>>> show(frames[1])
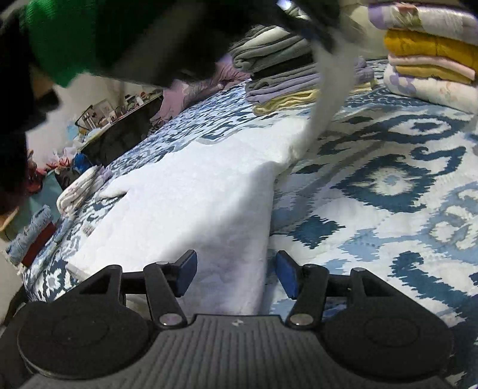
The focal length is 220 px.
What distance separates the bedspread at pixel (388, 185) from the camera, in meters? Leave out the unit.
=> 0.154
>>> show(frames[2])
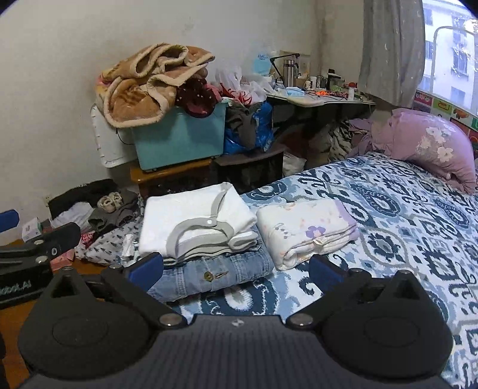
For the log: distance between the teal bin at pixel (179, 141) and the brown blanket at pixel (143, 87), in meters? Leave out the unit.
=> 0.284
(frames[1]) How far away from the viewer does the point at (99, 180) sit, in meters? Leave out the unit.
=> 0.663
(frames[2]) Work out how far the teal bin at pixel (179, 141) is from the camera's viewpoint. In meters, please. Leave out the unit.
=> 0.867
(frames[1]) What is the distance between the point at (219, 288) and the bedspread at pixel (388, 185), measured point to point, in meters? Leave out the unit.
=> 0.154
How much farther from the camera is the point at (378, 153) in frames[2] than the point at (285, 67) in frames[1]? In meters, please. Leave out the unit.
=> 0.718
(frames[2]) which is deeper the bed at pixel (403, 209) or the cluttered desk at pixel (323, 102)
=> cluttered desk
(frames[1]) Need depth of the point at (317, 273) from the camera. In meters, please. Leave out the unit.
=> 0.086
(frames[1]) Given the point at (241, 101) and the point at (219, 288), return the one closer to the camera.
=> point at (219, 288)
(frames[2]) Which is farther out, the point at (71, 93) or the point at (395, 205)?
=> point at (71, 93)
